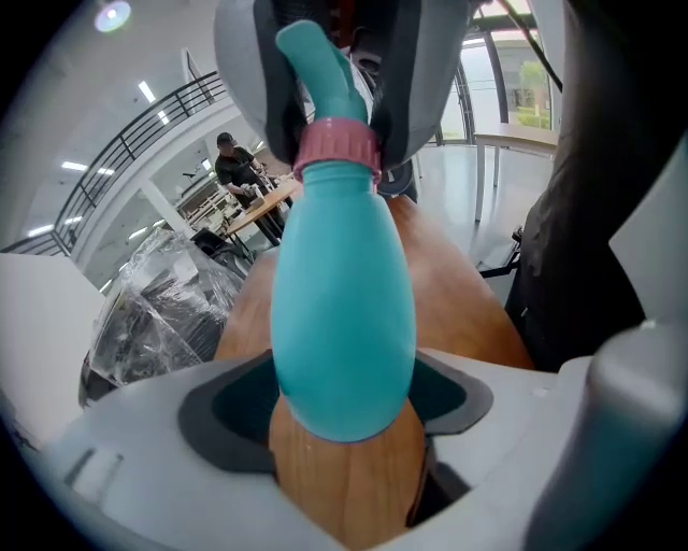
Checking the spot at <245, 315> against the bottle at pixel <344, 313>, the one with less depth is the bottle at pixel <344, 313>.
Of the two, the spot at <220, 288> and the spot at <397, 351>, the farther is the spot at <220, 288>.
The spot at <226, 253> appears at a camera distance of 45.8 inches.
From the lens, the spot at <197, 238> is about 39.9 inches away.
